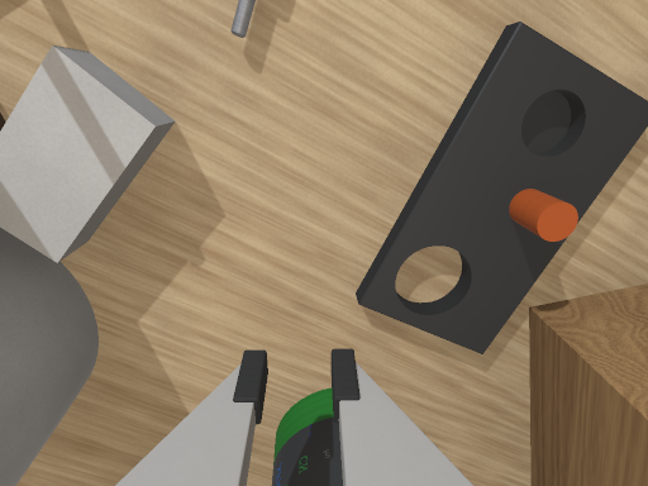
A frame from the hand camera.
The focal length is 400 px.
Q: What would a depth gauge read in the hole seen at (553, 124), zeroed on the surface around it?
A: 0.007 m
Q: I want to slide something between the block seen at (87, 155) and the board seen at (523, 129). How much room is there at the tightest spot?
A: 0.075 m
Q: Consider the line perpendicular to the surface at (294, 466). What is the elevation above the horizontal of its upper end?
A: 0°
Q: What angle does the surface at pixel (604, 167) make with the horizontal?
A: 0°
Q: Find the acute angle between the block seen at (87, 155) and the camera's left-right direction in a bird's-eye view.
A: 49°
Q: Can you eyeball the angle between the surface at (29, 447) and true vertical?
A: 1°
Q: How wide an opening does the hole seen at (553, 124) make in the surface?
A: 0.019 m
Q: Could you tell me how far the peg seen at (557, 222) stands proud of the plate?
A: 0.016 m
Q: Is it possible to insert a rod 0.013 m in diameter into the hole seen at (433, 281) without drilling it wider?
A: yes
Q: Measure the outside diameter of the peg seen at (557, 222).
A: 0.011 m
